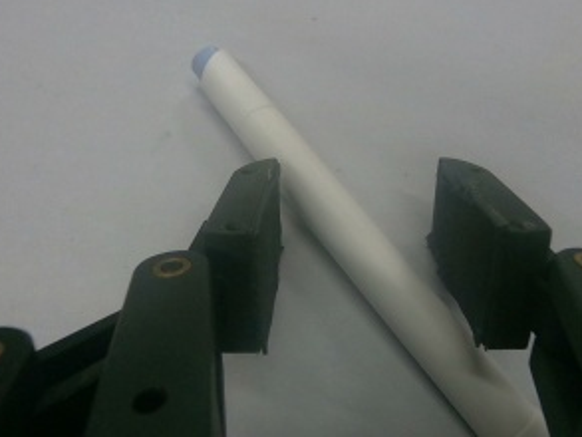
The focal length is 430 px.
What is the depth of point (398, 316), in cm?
8.6
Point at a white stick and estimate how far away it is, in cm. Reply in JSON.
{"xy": [495, 410], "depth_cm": 7.8}
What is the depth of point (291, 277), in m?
0.104
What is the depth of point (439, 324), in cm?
8.3
